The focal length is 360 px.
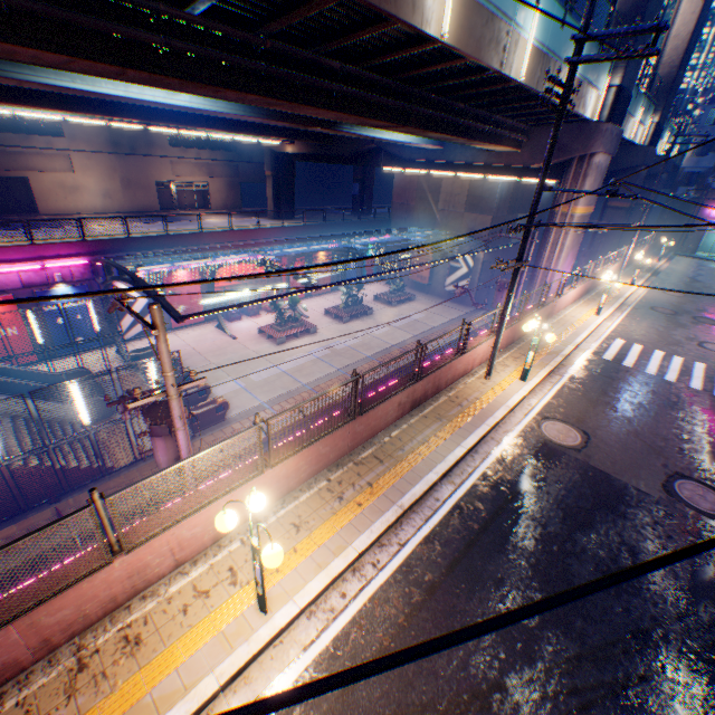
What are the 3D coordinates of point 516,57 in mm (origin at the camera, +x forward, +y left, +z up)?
(11898, -5299, 9984)

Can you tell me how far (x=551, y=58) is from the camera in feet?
44.5

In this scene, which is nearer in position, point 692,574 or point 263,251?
point 692,574

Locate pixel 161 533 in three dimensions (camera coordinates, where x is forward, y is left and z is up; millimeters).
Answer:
(5559, 3049, -2736)

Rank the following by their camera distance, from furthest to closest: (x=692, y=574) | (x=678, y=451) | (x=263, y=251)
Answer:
(x=263, y=251) → (x=678, y=451) → (x=692, y=574)

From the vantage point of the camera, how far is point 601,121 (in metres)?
19.0

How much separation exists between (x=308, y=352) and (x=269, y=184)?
24.2 m

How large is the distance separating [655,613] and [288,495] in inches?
276

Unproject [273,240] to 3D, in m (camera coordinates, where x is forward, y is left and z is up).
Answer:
(31.27, 7.38, 10.21)

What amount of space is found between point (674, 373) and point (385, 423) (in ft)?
43.0

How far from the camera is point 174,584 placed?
596 centimetres

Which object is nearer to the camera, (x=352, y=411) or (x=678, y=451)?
(x=352, y=411)

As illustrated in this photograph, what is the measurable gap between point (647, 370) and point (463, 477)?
37.0 feet

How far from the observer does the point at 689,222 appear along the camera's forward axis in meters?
40.7

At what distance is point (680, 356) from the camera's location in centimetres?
1609

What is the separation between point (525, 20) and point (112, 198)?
140 ft

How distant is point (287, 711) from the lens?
4.84 meters

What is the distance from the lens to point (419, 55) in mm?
10969

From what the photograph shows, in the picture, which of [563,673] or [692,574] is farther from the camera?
[692,574]

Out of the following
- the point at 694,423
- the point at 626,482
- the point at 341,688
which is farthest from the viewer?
the point at 694,423

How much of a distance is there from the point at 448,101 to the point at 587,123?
31.7 ft

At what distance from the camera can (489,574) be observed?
6.69 metres

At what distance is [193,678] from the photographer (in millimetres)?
4910
